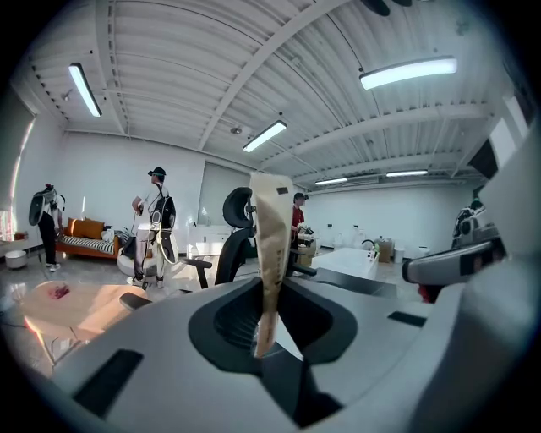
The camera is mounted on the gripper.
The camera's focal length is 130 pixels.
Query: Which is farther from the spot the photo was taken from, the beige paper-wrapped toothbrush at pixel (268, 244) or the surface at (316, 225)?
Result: surface at (316, 225)
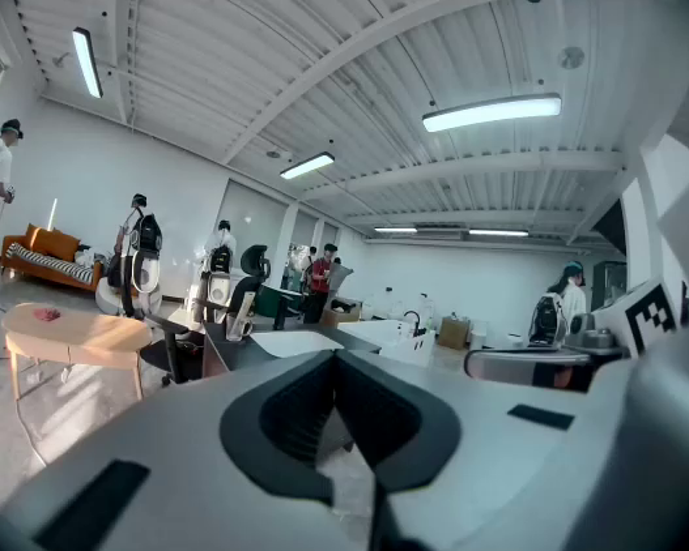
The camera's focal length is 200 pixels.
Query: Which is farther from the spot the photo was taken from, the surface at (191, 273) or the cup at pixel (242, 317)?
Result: surface at (191, 273)
